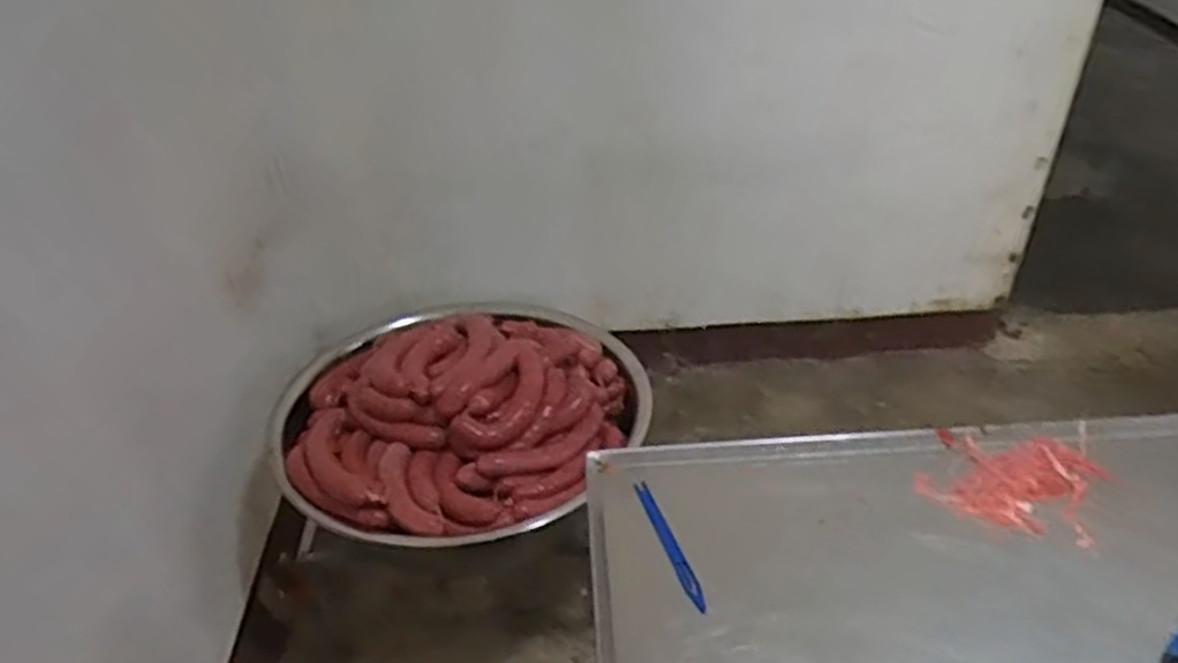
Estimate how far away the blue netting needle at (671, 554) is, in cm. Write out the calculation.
Opposite edges: (639, 482), (704, 614)
Physical size ~ 14.9 cm
Size in the image = sqrt((704 - 639)**2 + (614 - 482)**2) = 147 px
Focal length ~ 890 px
Depth = focal length * physical size / size in the image = 890 * 14.9 / 147 = 90.2 cm
